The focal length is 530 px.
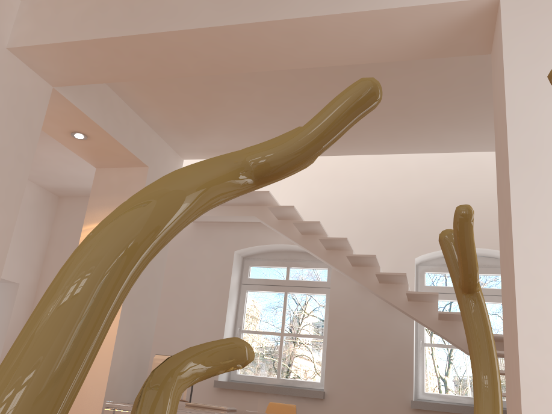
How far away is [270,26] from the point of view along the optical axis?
3.16m

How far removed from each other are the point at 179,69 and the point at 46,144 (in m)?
3.22

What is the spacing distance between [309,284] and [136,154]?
9.52 ft

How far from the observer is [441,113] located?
185 inches

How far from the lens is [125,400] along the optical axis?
5.09 metres

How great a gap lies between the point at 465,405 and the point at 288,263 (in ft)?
8.81

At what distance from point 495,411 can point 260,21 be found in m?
3.13

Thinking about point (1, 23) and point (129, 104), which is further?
point (129, 104)

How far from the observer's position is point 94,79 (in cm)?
393

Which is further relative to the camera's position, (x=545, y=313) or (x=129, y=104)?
(x=129, y=104)

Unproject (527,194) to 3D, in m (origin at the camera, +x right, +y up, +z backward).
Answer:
(1.12, 0.06, -2.38)

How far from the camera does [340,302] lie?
21.0 ft

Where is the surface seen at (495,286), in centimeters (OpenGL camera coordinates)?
(328, -119, -798)

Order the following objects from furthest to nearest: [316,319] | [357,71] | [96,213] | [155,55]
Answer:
[316,319]
[96,213]
[357,71]
[155,55]

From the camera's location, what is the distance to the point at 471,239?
25 centimetres

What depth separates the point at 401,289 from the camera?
18.4 ft

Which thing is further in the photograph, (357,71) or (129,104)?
(129,104)

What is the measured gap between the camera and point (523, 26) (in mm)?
2663

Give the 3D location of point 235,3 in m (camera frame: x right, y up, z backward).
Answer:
(-0.25, 1.24, -3.23)

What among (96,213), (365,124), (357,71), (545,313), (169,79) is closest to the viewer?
(545,313)

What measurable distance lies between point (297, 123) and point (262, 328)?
457cm

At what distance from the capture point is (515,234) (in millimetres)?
2337

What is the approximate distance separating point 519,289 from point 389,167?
4663 mm
